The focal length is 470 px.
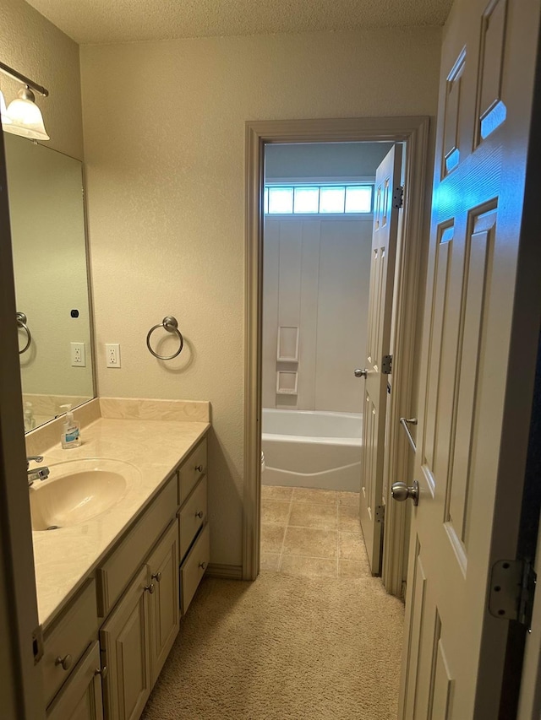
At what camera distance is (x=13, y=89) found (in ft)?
5.48

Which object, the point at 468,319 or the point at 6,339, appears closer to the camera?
the point at 6,339

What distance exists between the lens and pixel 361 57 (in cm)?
194

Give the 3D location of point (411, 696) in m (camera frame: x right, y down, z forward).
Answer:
(0.38, 0.92, 1.28)

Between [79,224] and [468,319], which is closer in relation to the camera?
[468,319]

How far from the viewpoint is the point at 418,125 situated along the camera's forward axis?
195 centimetres

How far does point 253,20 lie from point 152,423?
5.81 ft

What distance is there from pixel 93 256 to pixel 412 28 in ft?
5.53

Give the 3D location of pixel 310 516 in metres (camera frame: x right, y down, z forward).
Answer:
(0.26, 1.03, 3.09)

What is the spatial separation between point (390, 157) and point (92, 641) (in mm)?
2228

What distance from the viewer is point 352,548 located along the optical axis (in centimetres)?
272

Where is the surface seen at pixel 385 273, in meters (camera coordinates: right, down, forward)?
(0.56, -0.42, 2.28)

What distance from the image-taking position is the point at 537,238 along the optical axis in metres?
0.60

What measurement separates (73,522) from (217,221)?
1.37 m

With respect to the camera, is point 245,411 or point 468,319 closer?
point 468,319

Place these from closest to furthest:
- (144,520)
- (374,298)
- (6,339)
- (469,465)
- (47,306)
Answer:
(6,339), (469,465), (144,520), (47,306), (374,298)

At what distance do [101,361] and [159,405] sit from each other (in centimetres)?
36

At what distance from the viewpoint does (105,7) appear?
177 cm

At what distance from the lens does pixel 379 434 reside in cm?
239

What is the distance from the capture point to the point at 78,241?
7.08 ft

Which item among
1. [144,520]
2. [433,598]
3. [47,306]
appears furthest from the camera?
[47,306]

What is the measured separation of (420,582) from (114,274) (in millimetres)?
1817

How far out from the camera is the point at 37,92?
5.97 ft
